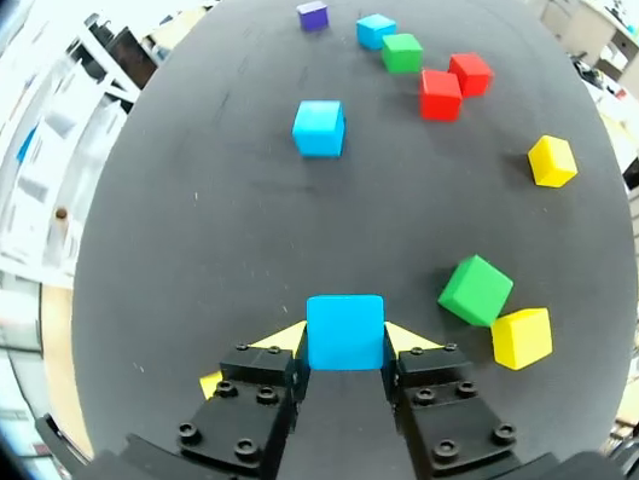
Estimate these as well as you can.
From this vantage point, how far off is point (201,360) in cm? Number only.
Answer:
16.7
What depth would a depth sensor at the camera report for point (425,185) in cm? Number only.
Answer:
16.6
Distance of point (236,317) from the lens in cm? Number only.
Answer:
17.0
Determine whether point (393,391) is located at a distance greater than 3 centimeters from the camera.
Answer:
yes
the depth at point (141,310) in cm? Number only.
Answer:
18.8
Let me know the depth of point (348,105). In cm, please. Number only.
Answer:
19.6
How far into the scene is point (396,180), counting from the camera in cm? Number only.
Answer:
17.1
